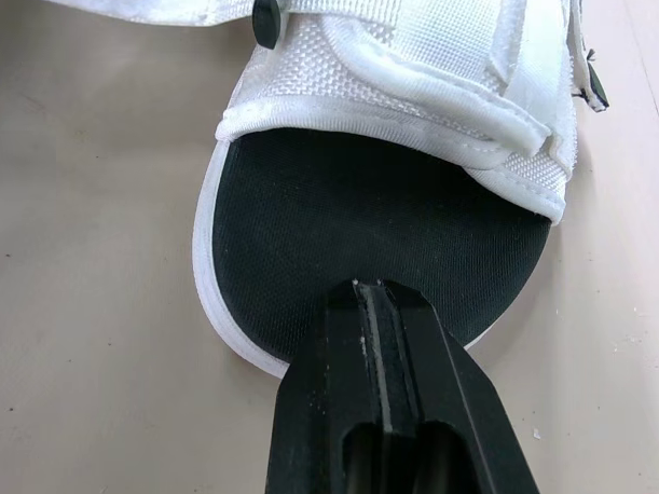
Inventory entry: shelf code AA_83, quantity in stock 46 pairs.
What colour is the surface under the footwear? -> Pale beige
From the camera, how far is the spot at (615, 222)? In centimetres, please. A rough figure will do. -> Roughly 15 cm from the viewpoint.
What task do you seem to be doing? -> Probably handling or picking up a sandal
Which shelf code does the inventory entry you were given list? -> The shelf code listed is AA_83.
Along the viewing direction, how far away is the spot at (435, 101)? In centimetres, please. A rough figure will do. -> 9 cm or so.
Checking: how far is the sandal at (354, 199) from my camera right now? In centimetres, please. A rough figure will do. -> Looks like 10 cm.
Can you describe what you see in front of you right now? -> I see a white, open-toed shoe with wide fabric bands lying on a pale, slightly speckled surface. My black gripper reaches up from the bottom of the view and overlaps the front edge of the shoe.
